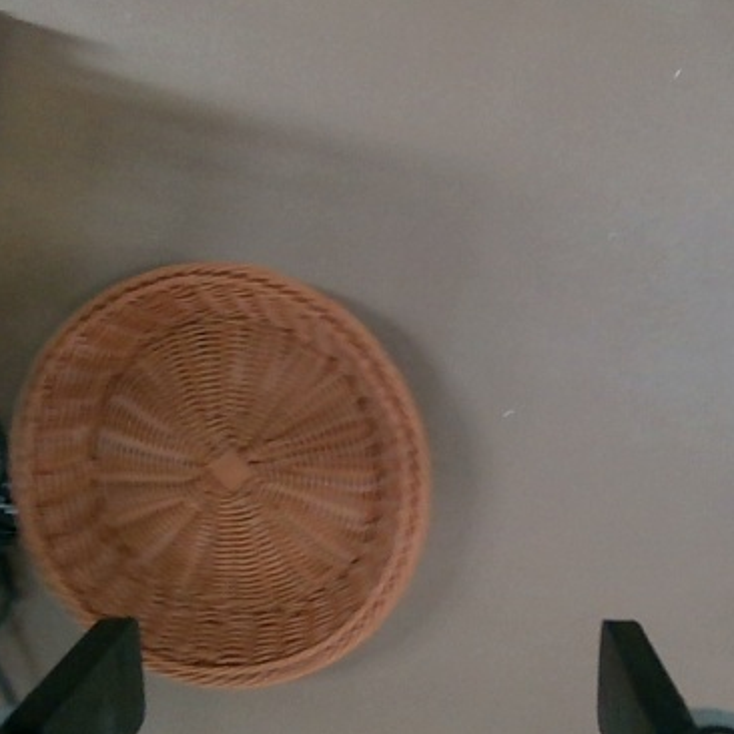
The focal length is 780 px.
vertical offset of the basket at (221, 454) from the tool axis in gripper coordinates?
It's 6.6cm down in the gripper's frame.
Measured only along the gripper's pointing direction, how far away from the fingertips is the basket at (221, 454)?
39.7cm from the fingertips.
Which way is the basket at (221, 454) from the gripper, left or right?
Going by the photo, left.
